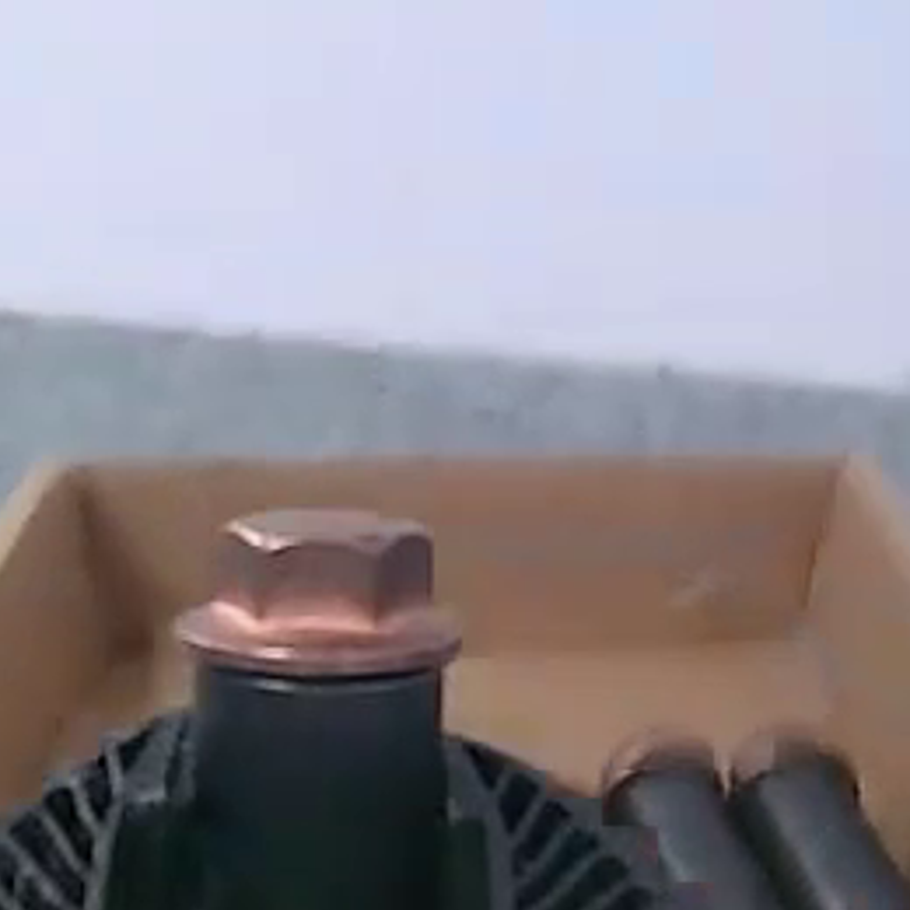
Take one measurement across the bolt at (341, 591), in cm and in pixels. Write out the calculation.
True span ≈ 1.7 cm
Endpoints: (215, 591), (435, 591)
Apparent span = 435 - 215 = 220 px
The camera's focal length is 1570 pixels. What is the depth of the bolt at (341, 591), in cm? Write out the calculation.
Depth = focal length · true span / apparent span = 1570 · 1.7 / 220 = 12.1 cm
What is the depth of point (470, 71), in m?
0.41
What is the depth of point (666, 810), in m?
0.23
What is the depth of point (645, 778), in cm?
23.7
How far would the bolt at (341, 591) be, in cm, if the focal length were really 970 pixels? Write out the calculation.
Depth = focal length · true span / apparent span = 970 · 1.7 / 220 = 7.5 cm
